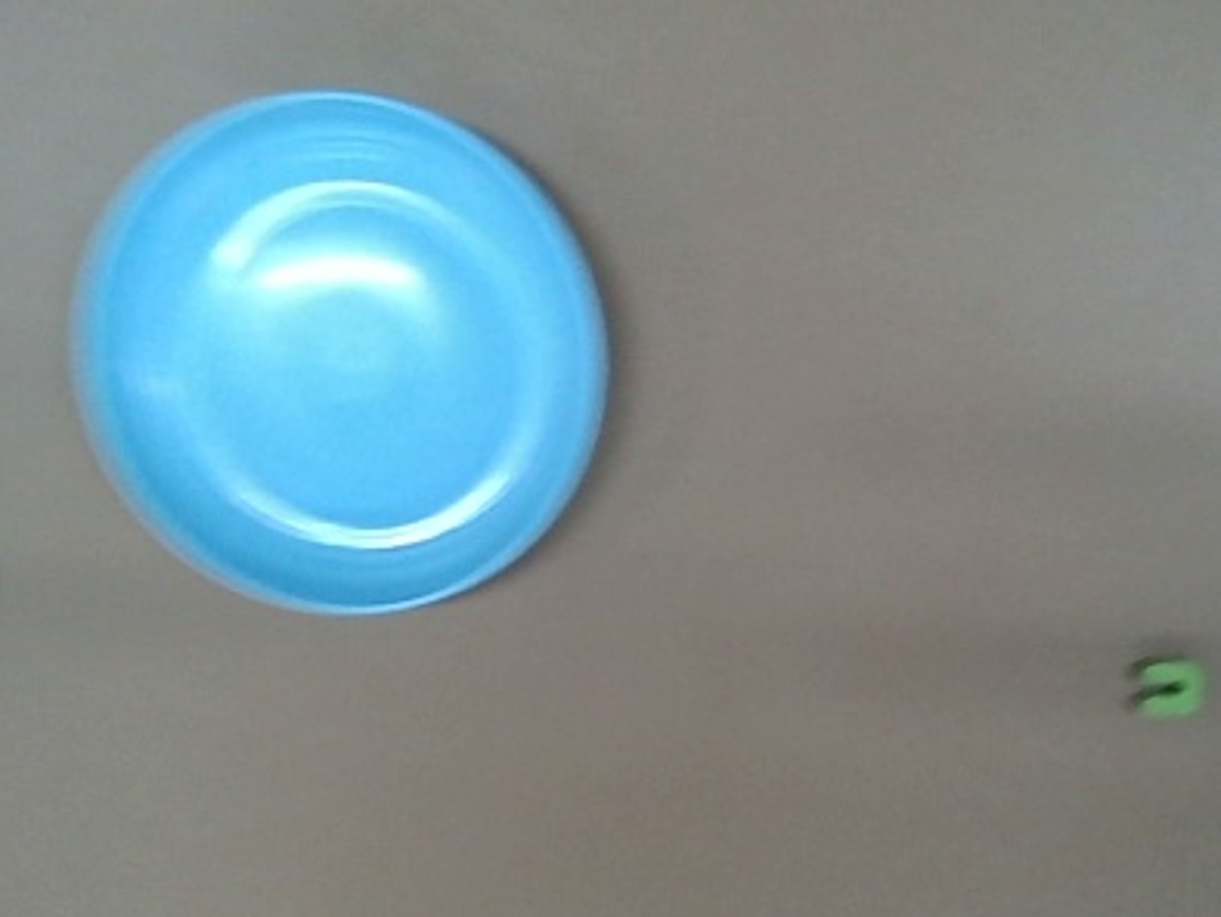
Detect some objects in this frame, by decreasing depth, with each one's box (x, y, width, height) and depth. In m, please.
1. green letter: [1134, 657, 72, 62]; 0.515 m
2. blue plate: [74, 93, 533, 520]; 0.478 m

